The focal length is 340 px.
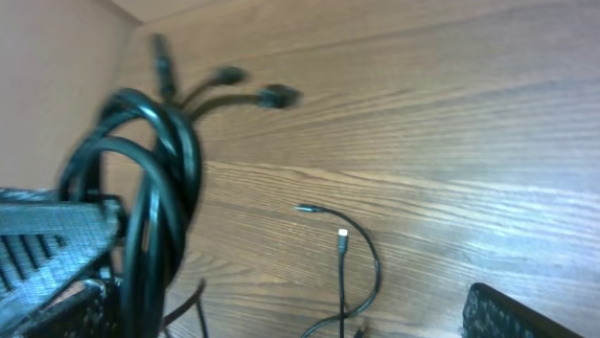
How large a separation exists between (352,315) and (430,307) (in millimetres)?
93

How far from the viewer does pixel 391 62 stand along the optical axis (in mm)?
480

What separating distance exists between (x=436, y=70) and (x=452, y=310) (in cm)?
29.0

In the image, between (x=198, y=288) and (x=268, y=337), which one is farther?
(x=198, y=288)

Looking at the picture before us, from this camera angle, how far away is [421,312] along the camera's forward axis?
36.9 centimetres

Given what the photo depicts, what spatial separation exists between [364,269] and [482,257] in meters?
0.134

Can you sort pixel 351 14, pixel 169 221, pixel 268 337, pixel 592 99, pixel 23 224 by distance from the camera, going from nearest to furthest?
pixel 169 221
pixel 23 224
pixel 592 99
pixel 268 337
pixel 351 14

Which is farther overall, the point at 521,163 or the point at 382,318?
the point at 382,318

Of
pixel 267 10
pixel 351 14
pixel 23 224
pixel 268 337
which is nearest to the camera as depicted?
pixel 23 224

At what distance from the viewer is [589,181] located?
12.67 inches

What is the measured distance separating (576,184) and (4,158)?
3.452 ft

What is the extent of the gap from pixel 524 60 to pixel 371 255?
28.8cm

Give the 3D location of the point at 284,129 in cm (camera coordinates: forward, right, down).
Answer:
(55.4, -2.5, -6.4)

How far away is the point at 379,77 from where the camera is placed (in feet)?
1.587

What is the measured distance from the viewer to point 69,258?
0.111 meters

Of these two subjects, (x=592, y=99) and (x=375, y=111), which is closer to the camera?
(x=592, y=99)

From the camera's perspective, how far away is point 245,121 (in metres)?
0.612

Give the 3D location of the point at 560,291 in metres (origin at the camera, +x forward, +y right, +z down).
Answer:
(0.310, 0.243, 0.114)

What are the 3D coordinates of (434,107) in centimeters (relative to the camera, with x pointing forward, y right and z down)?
(42.8, 17.0, -7.8)

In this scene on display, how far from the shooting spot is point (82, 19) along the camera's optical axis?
88.3cm

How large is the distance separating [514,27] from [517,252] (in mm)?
262

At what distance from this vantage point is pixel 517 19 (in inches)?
15.79

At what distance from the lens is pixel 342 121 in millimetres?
497
